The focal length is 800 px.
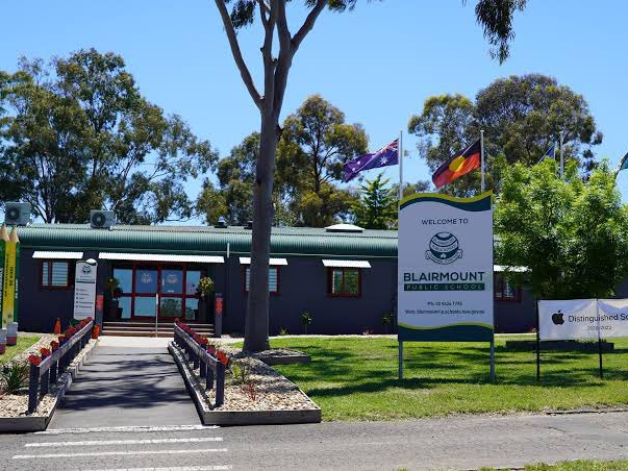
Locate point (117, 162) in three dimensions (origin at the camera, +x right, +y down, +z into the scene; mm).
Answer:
(-12222, -4558, 49698)

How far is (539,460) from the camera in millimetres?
8278

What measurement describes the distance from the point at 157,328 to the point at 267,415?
1825 cm

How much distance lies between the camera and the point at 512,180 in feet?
71.1

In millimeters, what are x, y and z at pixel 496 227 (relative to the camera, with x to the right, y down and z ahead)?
(4916, -210, 21748)

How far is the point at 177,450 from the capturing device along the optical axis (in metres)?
8.75

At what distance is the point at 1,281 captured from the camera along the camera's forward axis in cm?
1979

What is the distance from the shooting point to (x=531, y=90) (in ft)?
179

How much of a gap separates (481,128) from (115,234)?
1256 inches

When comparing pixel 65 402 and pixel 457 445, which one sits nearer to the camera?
pixel 457 445

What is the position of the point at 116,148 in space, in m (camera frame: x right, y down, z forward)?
(-12.08, -5.31, 48.86)

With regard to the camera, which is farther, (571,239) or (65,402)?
(571,239)

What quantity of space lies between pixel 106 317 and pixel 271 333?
19.4 ft

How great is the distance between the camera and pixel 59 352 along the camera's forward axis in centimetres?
1334

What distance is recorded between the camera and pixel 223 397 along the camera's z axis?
1087 cm

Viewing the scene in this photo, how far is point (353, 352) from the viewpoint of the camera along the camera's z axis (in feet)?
65.3

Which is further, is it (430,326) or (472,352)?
(472,352)

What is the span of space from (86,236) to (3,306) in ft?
27.2

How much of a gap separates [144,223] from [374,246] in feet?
82.1

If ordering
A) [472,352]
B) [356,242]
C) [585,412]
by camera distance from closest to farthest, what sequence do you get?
[585,412]
[472,352]
[356,242]

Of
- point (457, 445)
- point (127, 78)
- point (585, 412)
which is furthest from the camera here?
point (127, 78)

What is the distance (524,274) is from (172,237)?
1287 cm

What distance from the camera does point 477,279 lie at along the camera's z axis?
45.6ft
